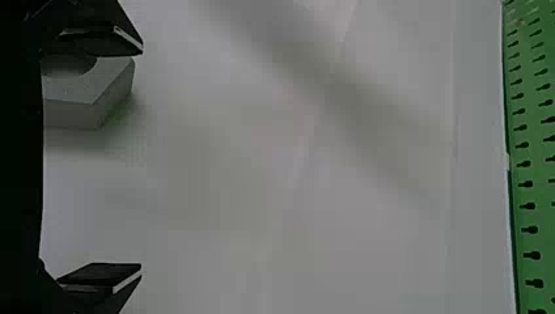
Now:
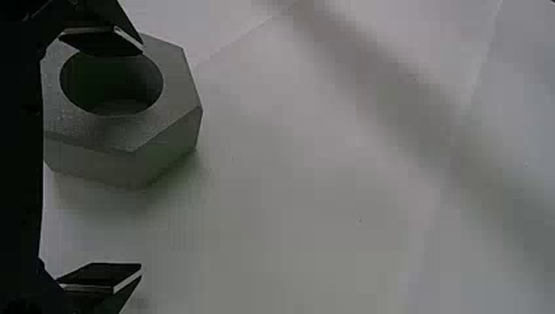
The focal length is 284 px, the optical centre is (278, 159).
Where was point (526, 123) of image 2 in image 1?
[390, 40]
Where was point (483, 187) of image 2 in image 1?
[353, 95]
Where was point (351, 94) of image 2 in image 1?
[251, 27]
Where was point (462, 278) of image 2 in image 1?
[335, 159]
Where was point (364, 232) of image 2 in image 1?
[268, 138]
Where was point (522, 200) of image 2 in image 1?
[379, 102]
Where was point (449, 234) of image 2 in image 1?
[328, 132]
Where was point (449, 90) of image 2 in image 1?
[333, 16]
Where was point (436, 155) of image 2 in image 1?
[320, 74]
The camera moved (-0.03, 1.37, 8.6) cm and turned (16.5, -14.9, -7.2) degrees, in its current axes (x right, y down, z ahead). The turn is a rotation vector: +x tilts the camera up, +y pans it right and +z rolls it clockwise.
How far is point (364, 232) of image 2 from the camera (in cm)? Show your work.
Match in image 1: (268, 138)
Lens distortion: small
With the camera's turn undone = (268, 138) rotated by (-16.5, 14.9, 7.2) degrees = (341, 225)
Disparity in x = 341 - 364 = -23 px
Pixels from centre = 341 - 278 = 63 px
Depth = (focal length · move right - pixels from centre · move ahead) / disparity = (284 · (-0.03) - 63 · 8.6) / (-23) = (-8.52 - 541.8) / (-23) = -550.32 / (-23) = 23.9 cm
